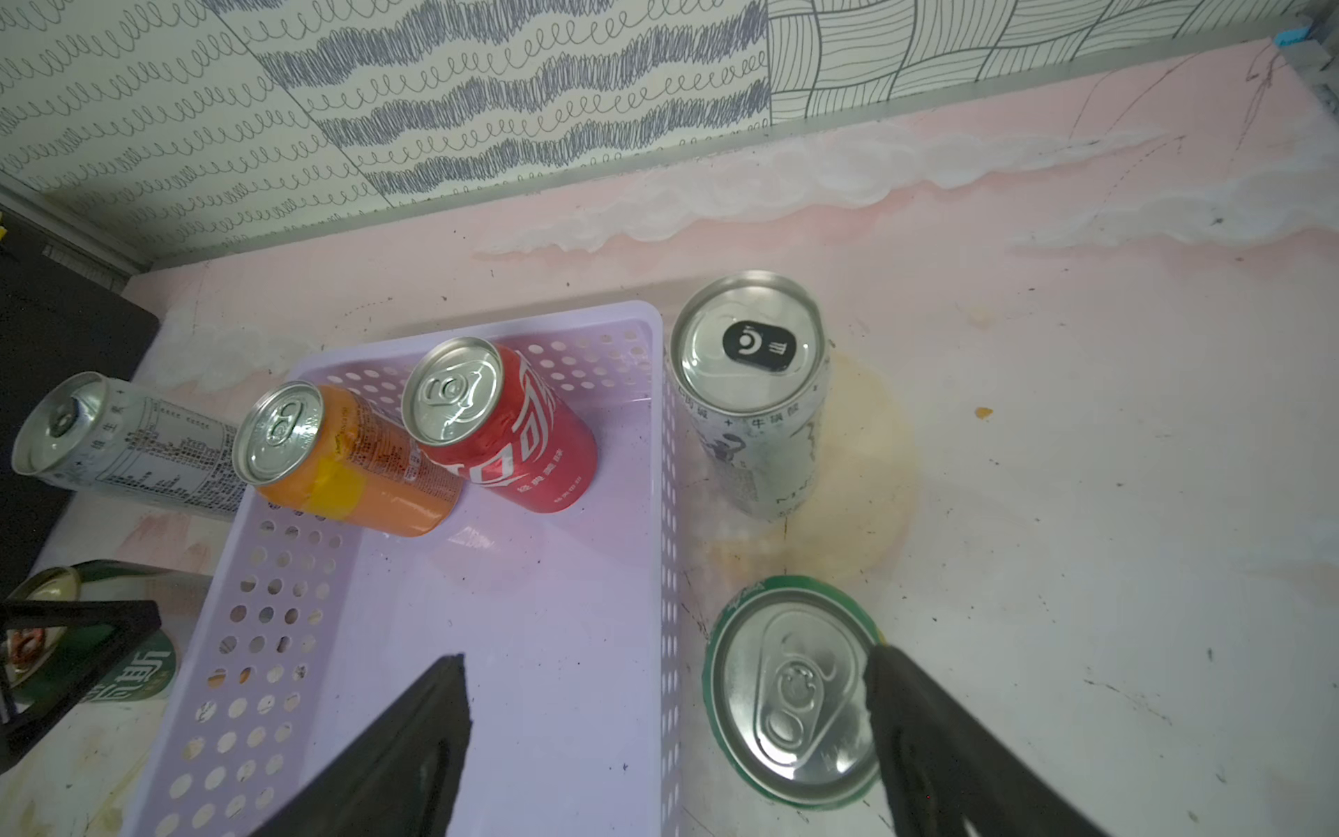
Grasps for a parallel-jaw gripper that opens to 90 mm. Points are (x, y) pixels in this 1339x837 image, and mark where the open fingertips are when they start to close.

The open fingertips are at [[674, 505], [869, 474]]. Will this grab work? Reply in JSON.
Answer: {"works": false, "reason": "slips"}

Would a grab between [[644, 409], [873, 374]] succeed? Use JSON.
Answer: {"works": true}

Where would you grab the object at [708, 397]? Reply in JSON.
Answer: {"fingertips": [[660, 401], [852, 368]]}

